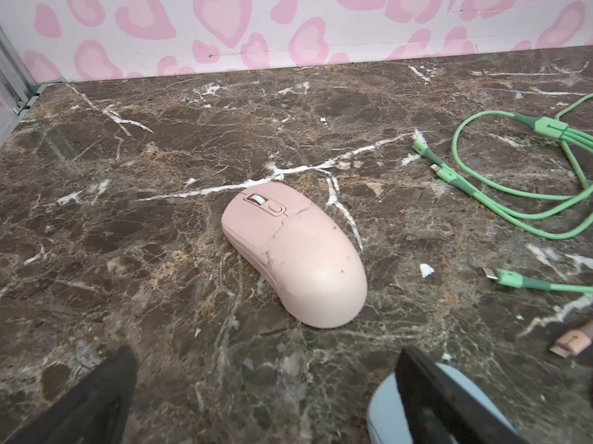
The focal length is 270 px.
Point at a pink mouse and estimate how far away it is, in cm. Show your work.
Location: (281, 231)
Edge pixels: (246, 189), (354, 317)
Size in the image = √((354 - 246)² + (317 - 189)²) = 167 px
Real size ≈ 10.8 cm
Distance from the camera = focal length · real size / size in the image = 270 · 10.8 / 167 = 17.5 cm
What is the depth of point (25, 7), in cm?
32.4
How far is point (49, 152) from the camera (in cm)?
27.1
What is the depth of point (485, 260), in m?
0.191
